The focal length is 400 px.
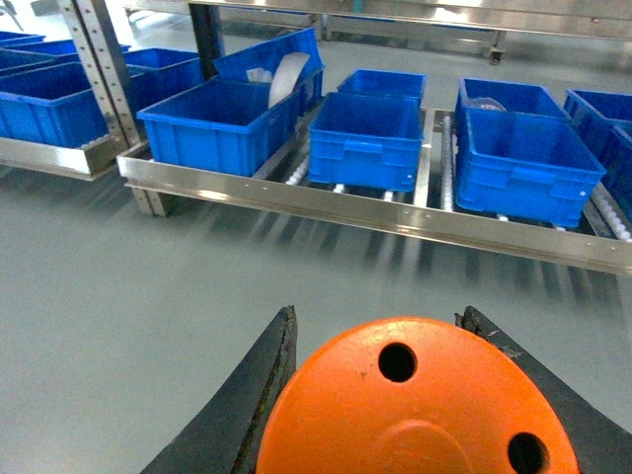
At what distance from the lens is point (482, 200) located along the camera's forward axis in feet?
3.473

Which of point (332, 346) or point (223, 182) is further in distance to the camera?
point (223, 182)

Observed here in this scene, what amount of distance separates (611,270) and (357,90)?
3.994ft

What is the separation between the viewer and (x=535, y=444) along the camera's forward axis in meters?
0.060

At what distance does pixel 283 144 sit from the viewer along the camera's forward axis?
1.353 m

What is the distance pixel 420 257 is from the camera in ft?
4.644

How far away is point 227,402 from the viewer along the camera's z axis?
69 mm

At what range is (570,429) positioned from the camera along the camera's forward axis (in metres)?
0.062

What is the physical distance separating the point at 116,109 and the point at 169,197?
0.392 m

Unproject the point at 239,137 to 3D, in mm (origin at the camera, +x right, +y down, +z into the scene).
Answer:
(-225, -296, 1075)

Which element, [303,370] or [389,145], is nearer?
[303,370]

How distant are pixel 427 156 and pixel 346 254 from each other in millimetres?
436

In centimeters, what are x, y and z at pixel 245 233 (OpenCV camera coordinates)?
(-29.2, -4.8, 150.8)

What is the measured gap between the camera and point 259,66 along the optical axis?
148.2 cm

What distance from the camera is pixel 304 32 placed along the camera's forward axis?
158.0 centimetres

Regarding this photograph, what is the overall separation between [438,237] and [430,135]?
1.892ft

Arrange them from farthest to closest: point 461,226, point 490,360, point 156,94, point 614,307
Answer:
point 156,94 → point 614,307 → point 461,226 → point 490,360

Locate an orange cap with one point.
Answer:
(415, 405)
